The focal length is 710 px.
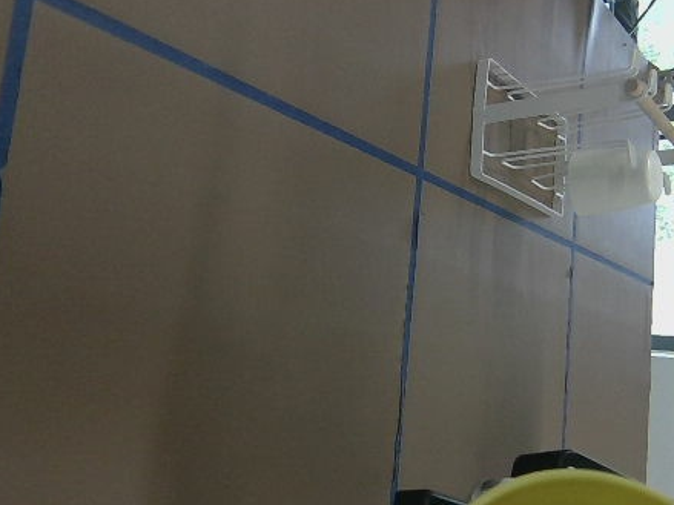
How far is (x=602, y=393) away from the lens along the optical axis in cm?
108.0

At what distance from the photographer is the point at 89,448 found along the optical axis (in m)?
0.41

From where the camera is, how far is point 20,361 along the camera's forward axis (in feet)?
1.25

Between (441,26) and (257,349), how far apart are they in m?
0.40

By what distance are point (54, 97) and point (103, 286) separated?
109 mm

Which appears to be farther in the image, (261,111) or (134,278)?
(261,111)

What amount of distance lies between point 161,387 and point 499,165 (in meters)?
0.50

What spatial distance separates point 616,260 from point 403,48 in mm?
644

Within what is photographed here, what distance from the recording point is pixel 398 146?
660 millimetres

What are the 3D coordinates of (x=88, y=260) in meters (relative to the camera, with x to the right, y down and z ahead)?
(-0.142, 0.004, 0.414)

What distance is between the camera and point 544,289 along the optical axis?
0.92m

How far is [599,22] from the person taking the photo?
1.09 meters

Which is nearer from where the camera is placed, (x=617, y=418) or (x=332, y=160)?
(x=332, y=160)

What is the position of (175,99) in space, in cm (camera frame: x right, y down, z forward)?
(-10.4, -9.9, 46.5)

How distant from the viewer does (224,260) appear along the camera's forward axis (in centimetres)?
49.3

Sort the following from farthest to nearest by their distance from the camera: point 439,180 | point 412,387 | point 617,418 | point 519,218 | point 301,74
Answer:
point 617,418 → point 519,218 → point 439,180 → point 412,387 → point 301,74

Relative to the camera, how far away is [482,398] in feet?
2.56

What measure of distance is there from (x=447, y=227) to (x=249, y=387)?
305 mm

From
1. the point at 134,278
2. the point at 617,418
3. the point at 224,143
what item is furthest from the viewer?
the point at 617,418

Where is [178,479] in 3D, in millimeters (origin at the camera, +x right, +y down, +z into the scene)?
(-101, 146, 459)

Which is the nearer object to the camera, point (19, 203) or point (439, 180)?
point (19, 203)

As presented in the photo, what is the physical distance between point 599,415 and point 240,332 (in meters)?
0.76

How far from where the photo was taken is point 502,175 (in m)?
0.82
